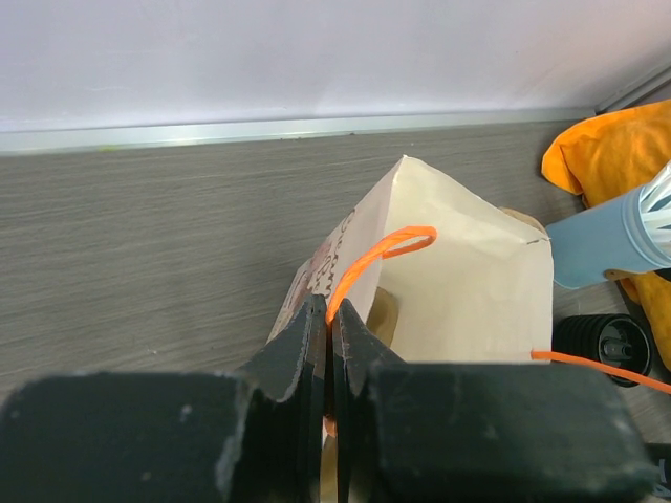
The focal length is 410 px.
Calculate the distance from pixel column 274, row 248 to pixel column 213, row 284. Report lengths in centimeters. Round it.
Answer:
approx. 8cm
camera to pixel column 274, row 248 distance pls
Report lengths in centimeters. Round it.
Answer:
approx. 48cm
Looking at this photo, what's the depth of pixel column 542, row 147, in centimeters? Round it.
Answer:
approx. 69cm
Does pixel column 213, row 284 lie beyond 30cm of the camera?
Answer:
yes
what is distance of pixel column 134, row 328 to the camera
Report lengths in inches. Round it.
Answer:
approx. 16in
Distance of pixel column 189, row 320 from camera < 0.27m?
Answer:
no
